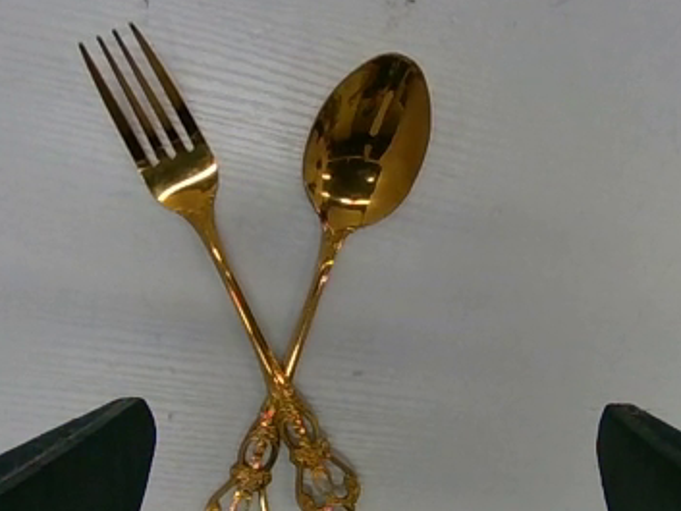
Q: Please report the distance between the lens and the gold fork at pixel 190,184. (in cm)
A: I'd estimate 28.3 cm.
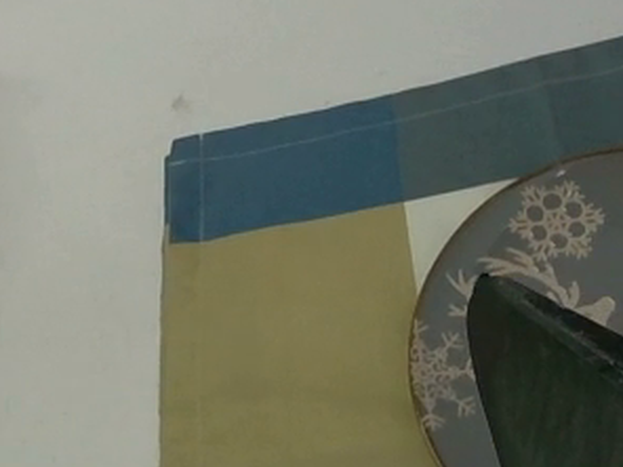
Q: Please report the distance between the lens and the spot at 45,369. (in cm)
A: I'd estimate 48.9 cm.
